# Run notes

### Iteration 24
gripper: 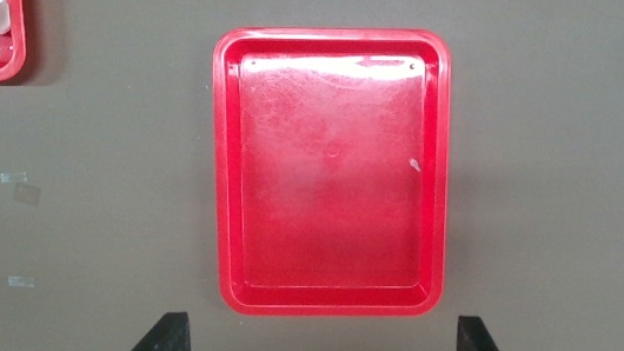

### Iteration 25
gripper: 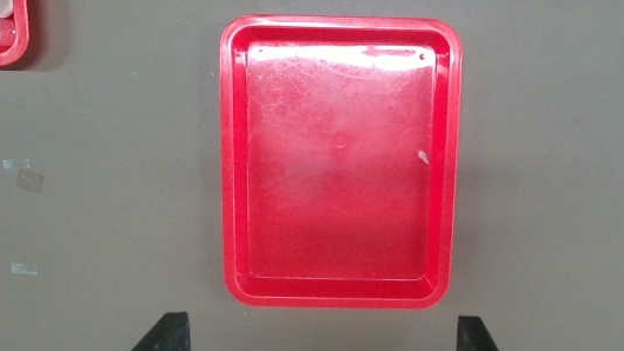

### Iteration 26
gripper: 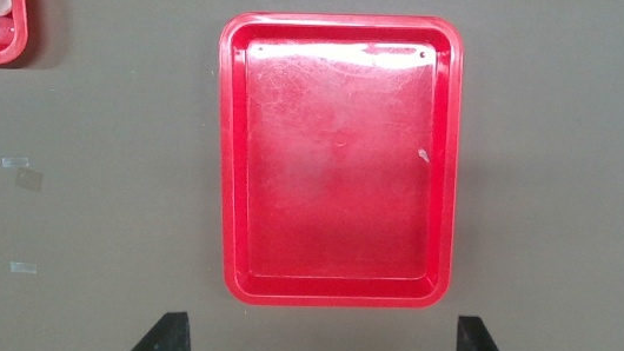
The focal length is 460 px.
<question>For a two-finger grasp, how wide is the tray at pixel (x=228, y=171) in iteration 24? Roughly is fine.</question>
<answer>About 27 cm</answer>
